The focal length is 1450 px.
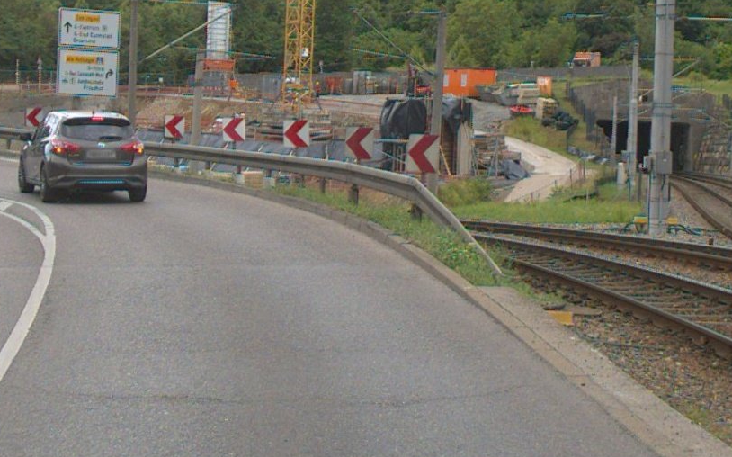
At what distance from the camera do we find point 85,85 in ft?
132

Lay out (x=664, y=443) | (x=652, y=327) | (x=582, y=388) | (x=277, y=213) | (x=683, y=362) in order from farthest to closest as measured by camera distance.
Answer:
1. (x=277, y=213)
2. (x=652, y=327)
3. (x=683, y=362)
4. (x=582, y=388)
5. (x=664, y=443)

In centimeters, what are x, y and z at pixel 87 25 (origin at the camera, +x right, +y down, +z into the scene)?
(-775, -536, 4007)

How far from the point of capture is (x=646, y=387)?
30.3ft

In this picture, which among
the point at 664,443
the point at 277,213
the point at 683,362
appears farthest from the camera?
the point at 277,213

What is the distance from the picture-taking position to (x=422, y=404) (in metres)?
8.52

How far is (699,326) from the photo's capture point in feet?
48.1

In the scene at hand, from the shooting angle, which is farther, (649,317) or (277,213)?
(277,213)

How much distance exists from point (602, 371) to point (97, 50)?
32.4m

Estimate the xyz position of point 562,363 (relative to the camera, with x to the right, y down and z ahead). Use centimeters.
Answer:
(134, 88, 1000)

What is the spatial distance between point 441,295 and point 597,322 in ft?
4.97

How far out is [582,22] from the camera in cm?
3263

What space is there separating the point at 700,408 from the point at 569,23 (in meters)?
24.1

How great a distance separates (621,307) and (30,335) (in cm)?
679

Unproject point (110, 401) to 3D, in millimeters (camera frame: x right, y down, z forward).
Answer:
(-1488, 954, 8537)

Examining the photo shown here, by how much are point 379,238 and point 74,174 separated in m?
7.04

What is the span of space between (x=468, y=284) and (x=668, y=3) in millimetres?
20275

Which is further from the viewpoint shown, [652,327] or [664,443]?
[652,327]

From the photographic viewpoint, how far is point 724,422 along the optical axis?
29.3ft

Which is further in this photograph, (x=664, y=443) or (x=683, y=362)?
(x=683, y=362)

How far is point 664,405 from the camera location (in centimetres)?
874

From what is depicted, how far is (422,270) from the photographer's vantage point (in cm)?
1605

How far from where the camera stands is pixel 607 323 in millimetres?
13988
